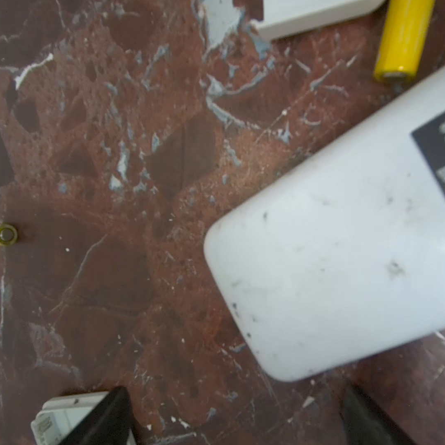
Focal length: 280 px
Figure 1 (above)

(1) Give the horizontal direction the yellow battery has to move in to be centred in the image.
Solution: left
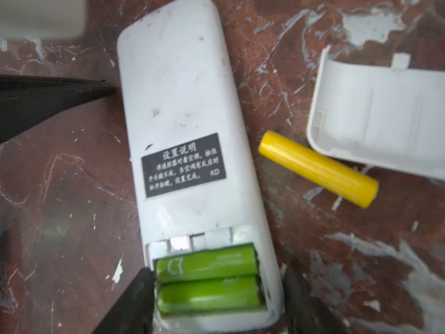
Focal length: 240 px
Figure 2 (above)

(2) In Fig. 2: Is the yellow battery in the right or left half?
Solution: right
